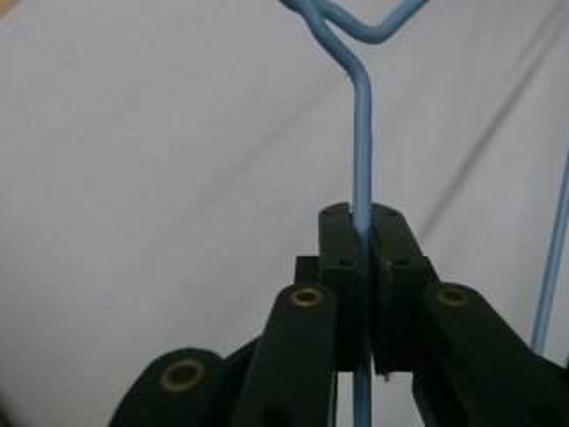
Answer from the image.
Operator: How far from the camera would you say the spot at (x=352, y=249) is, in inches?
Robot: about 3.4 inches
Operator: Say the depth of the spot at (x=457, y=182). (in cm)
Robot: about 20.6 centimeters
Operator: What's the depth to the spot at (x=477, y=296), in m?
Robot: about 0.070 meters
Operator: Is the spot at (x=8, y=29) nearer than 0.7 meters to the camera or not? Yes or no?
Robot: yes
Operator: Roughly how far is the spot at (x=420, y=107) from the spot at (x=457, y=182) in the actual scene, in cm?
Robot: about 5.4 centimeters
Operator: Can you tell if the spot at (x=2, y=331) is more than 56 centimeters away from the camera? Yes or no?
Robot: no
